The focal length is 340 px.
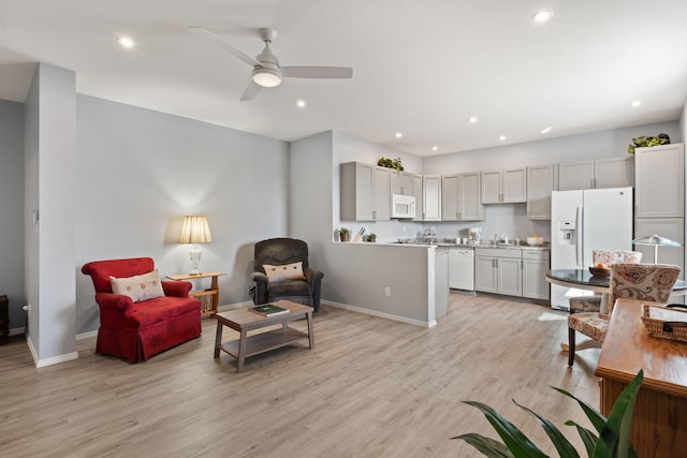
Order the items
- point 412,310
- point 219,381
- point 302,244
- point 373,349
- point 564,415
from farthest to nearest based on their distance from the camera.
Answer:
point 302,244, point 412,310, point 373,349, point 219,381, point 564,415

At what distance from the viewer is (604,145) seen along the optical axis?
533 centimetres

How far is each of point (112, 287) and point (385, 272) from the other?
3204mm

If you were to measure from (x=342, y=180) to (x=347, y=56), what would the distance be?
251 cm

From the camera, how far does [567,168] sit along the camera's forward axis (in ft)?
17.6

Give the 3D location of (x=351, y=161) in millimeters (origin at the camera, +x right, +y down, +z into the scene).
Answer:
(133, -1117, 5602)

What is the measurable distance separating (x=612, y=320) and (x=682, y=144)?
13.4 ft

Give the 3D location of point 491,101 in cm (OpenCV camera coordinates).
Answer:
(178, -154, 410)

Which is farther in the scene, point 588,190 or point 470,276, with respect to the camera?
point 470,276

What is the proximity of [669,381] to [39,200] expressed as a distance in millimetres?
4381

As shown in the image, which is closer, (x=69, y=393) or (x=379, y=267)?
(x=69, y=393)

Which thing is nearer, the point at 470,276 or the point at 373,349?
the point at 373,349

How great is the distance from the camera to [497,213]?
6461 millimetres

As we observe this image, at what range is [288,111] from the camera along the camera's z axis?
440 centimetres

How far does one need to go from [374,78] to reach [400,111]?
3.51 feet

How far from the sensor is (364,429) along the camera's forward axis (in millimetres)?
2168

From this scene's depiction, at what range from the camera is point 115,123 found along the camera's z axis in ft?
13.4

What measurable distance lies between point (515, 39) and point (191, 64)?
9.33ft

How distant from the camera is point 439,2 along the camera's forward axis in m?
2.29

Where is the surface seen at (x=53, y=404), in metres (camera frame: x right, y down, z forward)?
(-2.12, 1.28, 2.47)

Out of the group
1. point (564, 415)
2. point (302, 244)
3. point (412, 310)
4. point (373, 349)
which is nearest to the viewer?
point (564, 415)

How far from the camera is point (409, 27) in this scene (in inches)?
102

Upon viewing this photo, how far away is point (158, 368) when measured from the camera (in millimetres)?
3076
